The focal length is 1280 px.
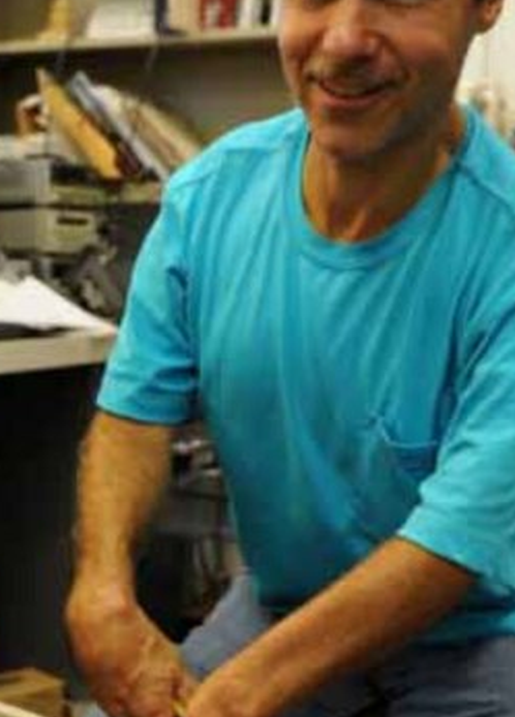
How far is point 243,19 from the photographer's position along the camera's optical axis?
3324mm

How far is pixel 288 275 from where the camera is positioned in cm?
126

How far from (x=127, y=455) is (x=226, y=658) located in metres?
0.23

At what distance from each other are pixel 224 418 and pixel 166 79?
8.49 feet

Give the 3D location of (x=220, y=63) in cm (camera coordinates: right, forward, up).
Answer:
(-11, 366, 81)

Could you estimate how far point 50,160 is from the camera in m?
2.75

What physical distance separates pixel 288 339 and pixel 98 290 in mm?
1488

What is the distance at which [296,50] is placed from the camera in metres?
1.20

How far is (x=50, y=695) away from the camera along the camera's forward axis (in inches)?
87.5

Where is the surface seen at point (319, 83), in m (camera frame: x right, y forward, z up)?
(0.05, 1.19, 0.24)

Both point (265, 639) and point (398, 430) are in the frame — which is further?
point (398, 430)

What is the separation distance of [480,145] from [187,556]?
5.80ft

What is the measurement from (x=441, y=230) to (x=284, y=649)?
0.43 m

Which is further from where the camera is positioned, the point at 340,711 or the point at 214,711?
the point at 340,711

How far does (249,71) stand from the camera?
3618 millimetres

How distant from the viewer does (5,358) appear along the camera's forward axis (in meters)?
2.01

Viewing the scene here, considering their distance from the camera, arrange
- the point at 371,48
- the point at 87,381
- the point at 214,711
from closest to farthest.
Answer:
the point at 214,711
the point at 371,48
the point at 87,381

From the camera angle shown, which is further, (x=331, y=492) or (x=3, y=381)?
(x=3, y=381)

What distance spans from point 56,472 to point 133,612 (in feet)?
4.46

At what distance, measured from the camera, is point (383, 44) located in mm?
1154

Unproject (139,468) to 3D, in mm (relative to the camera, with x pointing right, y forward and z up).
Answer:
(-119, 1291, -111)

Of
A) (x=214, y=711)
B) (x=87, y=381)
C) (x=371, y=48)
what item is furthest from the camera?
(x=87, y=381)

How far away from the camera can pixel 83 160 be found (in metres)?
2.94
